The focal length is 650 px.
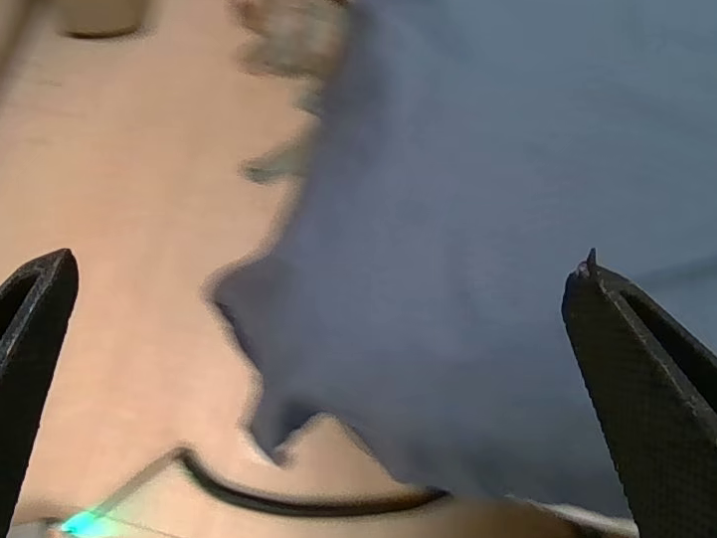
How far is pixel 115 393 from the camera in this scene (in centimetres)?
107.5

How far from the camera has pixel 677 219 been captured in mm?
417

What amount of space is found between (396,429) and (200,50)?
3.693ft

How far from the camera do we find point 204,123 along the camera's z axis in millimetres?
1295

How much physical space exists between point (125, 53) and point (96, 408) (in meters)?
0.77

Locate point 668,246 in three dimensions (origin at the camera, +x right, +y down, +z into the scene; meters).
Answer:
(0.182, -0.013, 0.411)

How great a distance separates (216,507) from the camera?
1.00 m

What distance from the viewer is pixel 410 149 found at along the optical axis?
0.44 m

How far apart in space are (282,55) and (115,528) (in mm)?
944

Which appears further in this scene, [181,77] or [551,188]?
[181,77]

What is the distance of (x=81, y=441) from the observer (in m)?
1.04

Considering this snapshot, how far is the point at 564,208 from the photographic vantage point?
1.376ft

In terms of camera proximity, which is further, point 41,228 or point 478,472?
point 41,228

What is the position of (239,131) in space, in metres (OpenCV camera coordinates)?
(-0.244, -0.277, 1.290)

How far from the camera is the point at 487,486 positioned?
0.53m

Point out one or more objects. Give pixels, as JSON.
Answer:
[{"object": "black cable", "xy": [305, 508]}]

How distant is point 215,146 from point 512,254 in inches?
38.34
